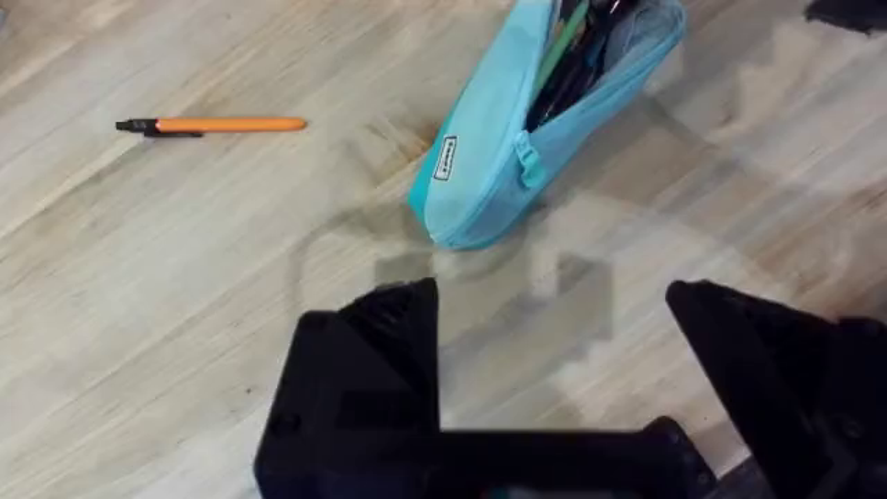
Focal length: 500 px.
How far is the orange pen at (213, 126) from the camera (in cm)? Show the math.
Physical size ≈ 14.7 cm
Edge pixels: (117, 128), (305, 126)
Size in pixels = sqrt((305 - 117)^2 + (128 - 126)^2) = 188 px
Distance from the camera = focal length * physical size / size in pixels = 500 * 14.7 / 188 = 39.1 cm
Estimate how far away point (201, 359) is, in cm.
40.4
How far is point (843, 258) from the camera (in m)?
0.417
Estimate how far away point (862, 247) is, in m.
0.417
